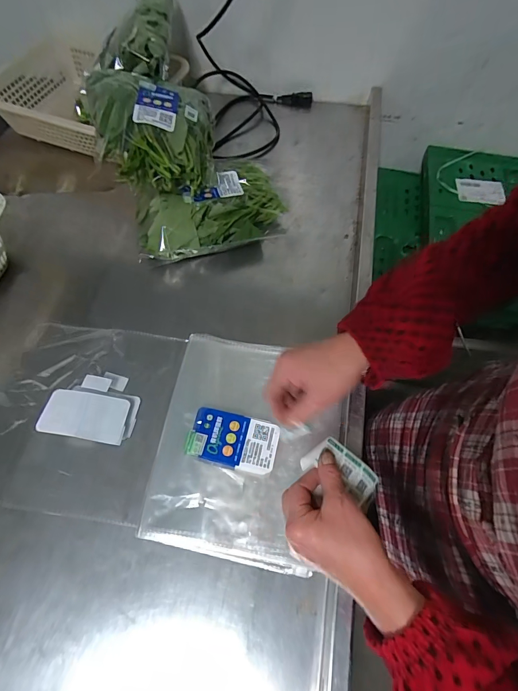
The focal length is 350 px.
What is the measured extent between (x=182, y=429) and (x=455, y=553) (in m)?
0.346

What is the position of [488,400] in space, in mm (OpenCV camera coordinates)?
(242, 58, 363)

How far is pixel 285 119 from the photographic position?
0.724 meters

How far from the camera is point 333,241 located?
586 mm

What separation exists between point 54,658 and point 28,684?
0.030 meters

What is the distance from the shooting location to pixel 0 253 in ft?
1.782

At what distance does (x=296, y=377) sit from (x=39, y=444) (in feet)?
1.136

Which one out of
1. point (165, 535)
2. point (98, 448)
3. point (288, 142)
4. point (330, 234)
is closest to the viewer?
point (165, 535)

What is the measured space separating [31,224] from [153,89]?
32.7 centimetres

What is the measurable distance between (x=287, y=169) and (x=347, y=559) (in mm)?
630

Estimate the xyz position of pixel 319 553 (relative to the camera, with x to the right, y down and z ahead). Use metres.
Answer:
(0.052, 0.177, 0.290)

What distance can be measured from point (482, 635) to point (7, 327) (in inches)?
28.44

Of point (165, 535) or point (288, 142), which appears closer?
point (165, 535)

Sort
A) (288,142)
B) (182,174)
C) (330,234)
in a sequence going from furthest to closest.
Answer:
1. (288,142)
2. (330,234)
3. (182,174)

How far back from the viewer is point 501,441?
25.4 cm

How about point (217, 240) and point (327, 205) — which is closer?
point (217, 240)

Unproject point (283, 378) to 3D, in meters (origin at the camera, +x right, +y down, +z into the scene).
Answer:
(0.024, 0.033, 0.337)

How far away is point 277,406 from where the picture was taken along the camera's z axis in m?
0.350

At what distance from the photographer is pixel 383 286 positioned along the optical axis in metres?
0.335

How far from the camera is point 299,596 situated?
1.213 ft

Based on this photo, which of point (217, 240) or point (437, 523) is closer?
point (437, 523)

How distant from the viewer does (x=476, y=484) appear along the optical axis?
1.052ft

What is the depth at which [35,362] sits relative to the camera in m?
0.492
